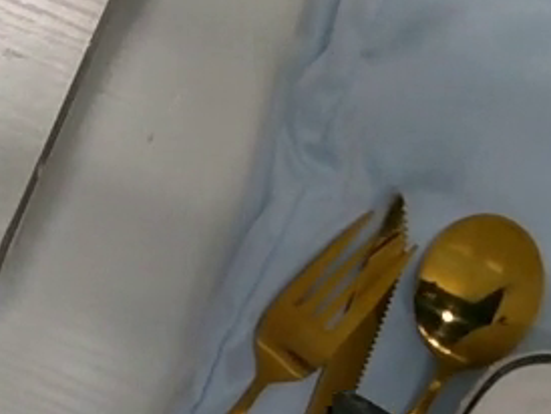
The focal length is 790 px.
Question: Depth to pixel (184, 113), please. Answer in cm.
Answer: 23.5 centimetres.

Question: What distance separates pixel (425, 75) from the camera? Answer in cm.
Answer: 23.5 centimetres.

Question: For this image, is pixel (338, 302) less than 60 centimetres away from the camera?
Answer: Yes.

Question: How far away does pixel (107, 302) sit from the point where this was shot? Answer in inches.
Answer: 9.6 inches.

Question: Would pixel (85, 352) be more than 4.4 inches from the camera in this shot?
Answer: Yes.

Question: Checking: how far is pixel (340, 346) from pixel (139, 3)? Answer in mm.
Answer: 119 millimetres.

